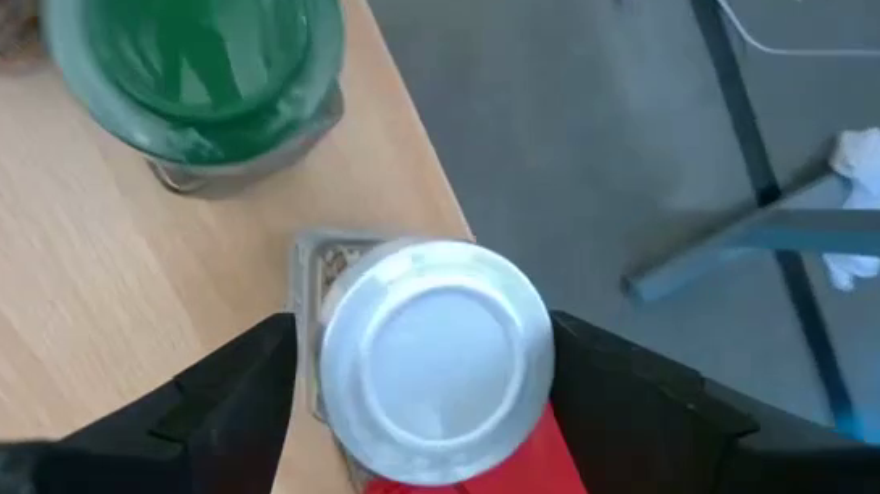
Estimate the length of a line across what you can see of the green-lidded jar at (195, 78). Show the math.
Actual size ≈ 4.1 cm
Edges: (63, 78), (338, 78)
Size in the image = 338 − 63 = 275 px
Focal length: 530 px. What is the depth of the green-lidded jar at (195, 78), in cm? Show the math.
Depth = focal length × actual size / size in the image = 530 × 4.1 / 275 = 7.9 cm
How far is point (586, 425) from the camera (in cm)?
9.0
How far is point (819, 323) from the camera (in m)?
1.433
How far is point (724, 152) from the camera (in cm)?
131.3
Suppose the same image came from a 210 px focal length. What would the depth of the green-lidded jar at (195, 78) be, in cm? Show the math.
Depth = focal length × actual size / size in the image = 210 × 4.1 / 275 = 3.1 cm
